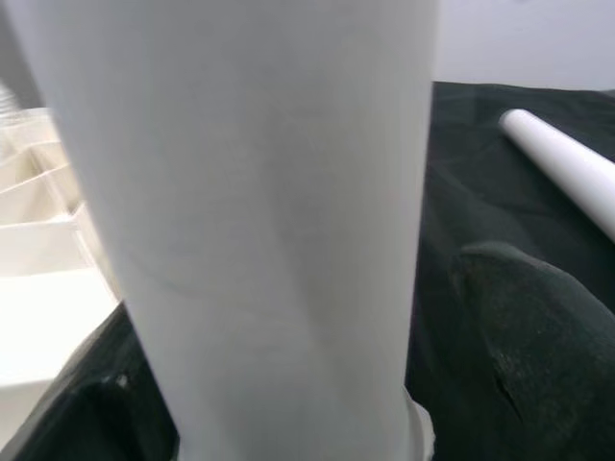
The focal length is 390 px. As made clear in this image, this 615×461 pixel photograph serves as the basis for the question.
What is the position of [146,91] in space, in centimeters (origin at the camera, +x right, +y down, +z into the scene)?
(-2.0, -1.7, 4.9)

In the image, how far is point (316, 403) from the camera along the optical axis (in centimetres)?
6.0

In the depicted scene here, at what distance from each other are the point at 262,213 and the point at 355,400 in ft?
0.110

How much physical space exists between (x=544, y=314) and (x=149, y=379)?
0.220ft

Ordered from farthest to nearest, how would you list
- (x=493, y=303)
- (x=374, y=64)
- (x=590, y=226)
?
1. (x=590, y=226)
2. (x=493, y=303)
3. (x=374, y=64)

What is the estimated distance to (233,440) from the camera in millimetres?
63

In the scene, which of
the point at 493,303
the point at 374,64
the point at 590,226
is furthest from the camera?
the point at 590,226

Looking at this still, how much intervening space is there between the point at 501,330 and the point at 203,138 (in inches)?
2.42

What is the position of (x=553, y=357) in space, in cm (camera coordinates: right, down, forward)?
(4.0, 2.1, 6.3)

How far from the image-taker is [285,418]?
62 millimetres

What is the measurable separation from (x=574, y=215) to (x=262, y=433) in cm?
23.0

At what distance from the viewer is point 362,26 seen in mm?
45

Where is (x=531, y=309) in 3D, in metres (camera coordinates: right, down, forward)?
(0.040, 0.015, 0.069)

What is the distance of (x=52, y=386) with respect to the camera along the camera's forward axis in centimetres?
6.1

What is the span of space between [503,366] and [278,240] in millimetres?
47

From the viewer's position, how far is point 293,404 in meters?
0.061

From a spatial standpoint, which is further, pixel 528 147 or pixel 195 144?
pixel 528 147

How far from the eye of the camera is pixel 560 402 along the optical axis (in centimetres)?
6.2

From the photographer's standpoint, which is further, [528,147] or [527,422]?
[528,147]

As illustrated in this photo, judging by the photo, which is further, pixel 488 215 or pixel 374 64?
pixel 488 215

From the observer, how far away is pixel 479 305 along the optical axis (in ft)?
0.247

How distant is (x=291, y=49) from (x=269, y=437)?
5.8 cm

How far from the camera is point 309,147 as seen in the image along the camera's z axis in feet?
0.160
